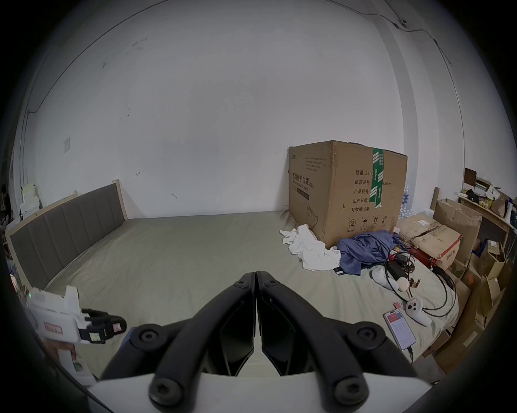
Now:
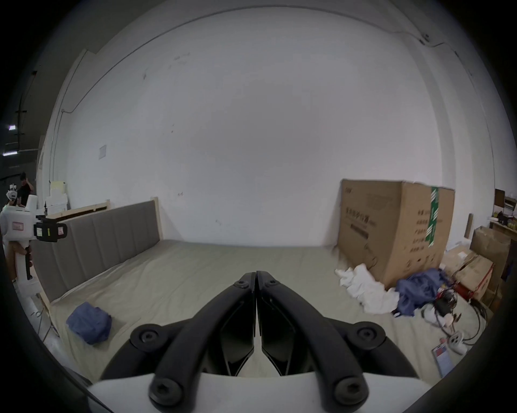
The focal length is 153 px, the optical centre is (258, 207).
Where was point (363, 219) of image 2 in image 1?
[304, 182]
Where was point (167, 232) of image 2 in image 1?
[130, 212]
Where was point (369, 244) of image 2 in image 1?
[310, 204]
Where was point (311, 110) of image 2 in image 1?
[259, 83]
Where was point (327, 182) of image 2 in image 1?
[274, 150]
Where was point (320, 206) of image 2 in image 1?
[268, 173]
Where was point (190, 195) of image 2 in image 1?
[147, 173]
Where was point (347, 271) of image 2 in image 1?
[291, 231]
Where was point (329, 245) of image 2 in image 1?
[280, 210]
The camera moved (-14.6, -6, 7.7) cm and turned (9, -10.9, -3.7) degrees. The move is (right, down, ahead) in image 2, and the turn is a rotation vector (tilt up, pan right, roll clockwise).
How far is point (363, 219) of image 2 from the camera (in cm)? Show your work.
Same point in image 1: (304, 182)
Lens distortion: too large to triangulate
Depth ≈ 70.9 cm
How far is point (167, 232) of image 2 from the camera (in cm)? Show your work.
Same point in image 1: (130, 212)
Lens distortion: too large to triangulate
Depth ≈ 124.3 cm
